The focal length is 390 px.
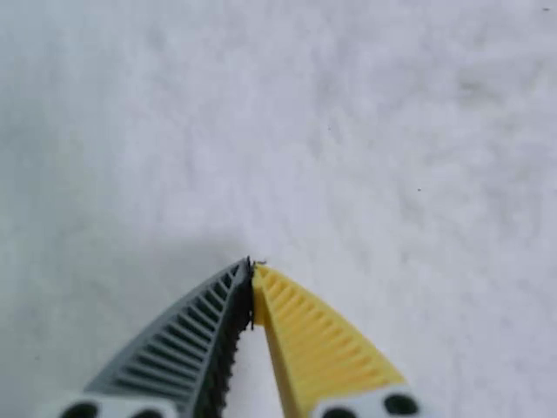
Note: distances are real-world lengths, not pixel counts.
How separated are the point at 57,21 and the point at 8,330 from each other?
0.120m

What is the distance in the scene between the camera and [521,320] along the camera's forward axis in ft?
0.433

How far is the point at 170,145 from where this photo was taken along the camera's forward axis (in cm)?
14.8

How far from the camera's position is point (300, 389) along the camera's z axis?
3.20 inches

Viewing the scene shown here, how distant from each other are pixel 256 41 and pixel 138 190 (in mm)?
72

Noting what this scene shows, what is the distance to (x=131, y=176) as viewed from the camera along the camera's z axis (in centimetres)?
14.7

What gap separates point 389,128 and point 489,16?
0.189 ft

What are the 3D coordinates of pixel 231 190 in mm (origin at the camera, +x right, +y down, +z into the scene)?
(-18, -7, 144)

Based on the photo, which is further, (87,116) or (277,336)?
(87,116)

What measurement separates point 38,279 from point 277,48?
123 mm

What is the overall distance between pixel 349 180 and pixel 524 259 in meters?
0.065

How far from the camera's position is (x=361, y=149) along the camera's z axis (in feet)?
0.471

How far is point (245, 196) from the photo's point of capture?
0.143 metres

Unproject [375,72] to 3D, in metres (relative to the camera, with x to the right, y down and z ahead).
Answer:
(0.036, -0.051, 0.147)

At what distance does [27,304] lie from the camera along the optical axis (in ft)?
0.465

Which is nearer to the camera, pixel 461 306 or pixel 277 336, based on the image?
pixel 277 336

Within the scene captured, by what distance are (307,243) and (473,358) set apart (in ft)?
0.218

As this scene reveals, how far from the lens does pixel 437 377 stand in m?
0.131

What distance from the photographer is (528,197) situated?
0.138 meters

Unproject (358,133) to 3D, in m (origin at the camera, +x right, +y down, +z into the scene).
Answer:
(0.029, -0.028, 0.144)

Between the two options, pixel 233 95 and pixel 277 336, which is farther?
pixel 233 95
